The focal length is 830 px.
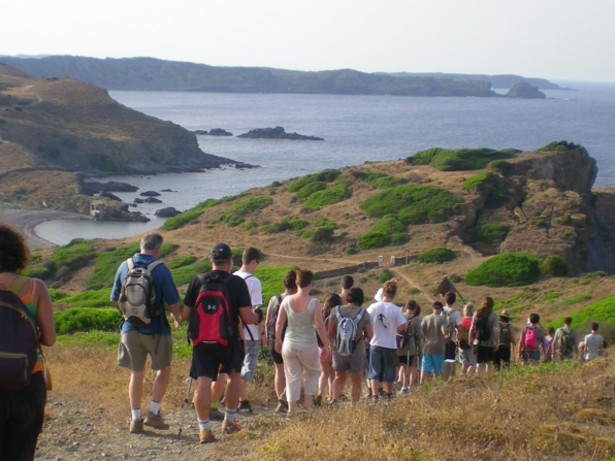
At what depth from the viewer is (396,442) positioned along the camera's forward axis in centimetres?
601

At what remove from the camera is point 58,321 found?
22097 mm

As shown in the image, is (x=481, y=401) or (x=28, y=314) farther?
(x=481, y=401)

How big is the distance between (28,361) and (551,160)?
5071 cm

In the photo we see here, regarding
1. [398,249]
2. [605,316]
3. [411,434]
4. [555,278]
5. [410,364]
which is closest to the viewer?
[411,434]

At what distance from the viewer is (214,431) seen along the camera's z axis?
7261 mm

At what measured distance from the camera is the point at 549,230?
41088 mm

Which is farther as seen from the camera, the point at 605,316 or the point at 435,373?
the point at 605,316

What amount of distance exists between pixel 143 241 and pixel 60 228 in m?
62.8

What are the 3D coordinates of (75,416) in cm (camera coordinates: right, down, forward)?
(-222, 178, 779)

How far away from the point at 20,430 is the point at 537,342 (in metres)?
11.2

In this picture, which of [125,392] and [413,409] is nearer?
[413,409]

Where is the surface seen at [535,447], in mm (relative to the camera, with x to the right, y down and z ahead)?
(1671, 1597, 6169)

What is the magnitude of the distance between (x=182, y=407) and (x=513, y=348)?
13.4 m

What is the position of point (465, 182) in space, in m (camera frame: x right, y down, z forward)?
(8.74, -2.64, 47.09)

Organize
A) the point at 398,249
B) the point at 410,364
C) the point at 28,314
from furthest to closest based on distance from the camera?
the point at 398,249, the point at 410,364, the point at 28,314

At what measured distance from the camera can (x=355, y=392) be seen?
29.0 feet

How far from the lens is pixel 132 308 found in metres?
6.53

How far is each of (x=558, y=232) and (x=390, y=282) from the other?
110 feet

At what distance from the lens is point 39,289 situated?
4546mm

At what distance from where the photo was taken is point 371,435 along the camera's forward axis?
6239 millimetres

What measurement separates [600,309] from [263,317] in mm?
17160

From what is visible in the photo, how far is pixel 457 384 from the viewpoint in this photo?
28.9 feet
